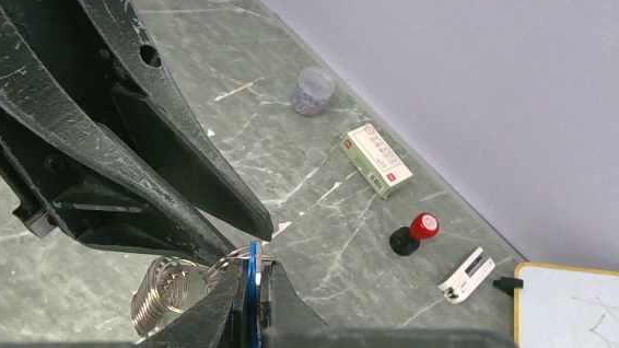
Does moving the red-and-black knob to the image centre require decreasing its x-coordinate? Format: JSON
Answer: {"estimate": "yes"}
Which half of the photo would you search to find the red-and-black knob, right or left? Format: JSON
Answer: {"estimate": "right"}
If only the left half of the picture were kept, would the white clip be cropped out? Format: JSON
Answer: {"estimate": "yes"}
